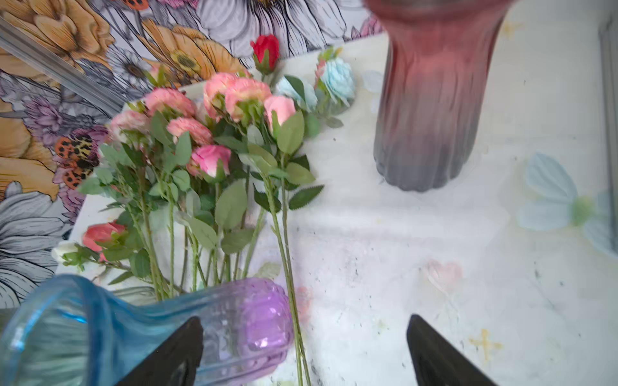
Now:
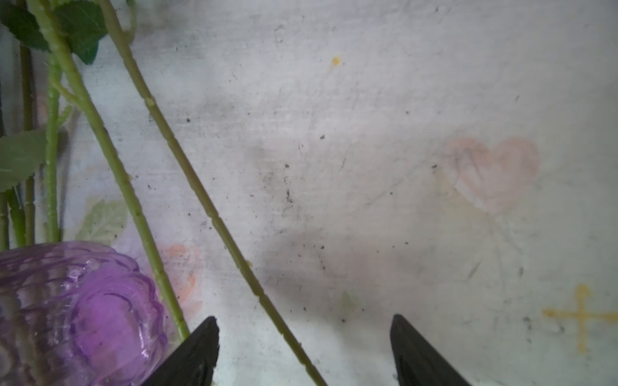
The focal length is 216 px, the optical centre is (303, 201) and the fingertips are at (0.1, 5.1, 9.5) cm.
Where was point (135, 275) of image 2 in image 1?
[282, 296]
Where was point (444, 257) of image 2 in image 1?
[425, 308]
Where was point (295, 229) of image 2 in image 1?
[358, 287]
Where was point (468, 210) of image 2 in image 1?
[434, 289]
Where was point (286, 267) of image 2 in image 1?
[353, 304]
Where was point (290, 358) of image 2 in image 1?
[352, 350]
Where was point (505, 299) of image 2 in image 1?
[451, 331]
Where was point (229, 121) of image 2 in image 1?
[332, 236]
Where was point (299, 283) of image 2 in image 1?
[359, 312]
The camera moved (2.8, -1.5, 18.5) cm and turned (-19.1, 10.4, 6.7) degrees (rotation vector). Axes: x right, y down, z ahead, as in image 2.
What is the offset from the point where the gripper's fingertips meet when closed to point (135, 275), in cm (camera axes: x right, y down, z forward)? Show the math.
Match in image 1: (282, 296)
Lens distortion: small
With the camera's turn undone = (282, 296) rotated by (19.1, -10.4, -6.7) degrees = (251, 224)
Shift in x = 251 - 135 = 116 px
Pixels from centre = 251 - 303 = -52 px
Depth = (focal length × move right - pixels from centre × move ahead) / shift = (216 × 2.8 - (-52) × 18.5) / 116 = (604.8 - (-962)) / 116 = 1566.8 / 116 = 13.5 cm
Right of the camera ≈ -10.5 cm
Down from the camera ≈ 4.3 cm
From the fingertips = (right, down, depth) - fingertips = (-10.5, 4.3, 13.5) - (0.1, 5.1, 9.5) = (-10.6, -0.8, 4.0) cm
Would the fingertips close on that exact spot? no
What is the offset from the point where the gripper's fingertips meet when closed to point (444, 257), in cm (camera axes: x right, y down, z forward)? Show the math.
Match in image 1: (425, 308)
Lens distortion: small
With the camera's turn undone = (425, 308) rotated by (19.1, -10.4, -6.7) degrees = (376, 214)
Shift in x = 376 - 444 = -68 px
Pixels from centre = 376 - 303 = 73 px
Depth = (focal length × move right - pixels from centre × move ahead) / shift = (216 × 2.8 - 73 × 18.5) / (-68) = (604.8 - 1350.5) / (-68) = -745.7 / (-68) = 11.0 cm
Right of the camera ≈ 7.2 cm
Down from the camera ≈ 2.6 cm
From the fingertips = (right, down, depth) - fingertips = (7.2, 2.6, 11.0) - (0.1, 5.1, 9.5) = (7.1, -2.5, 1.5) cm
Would the fingertips close on that exact spot? no
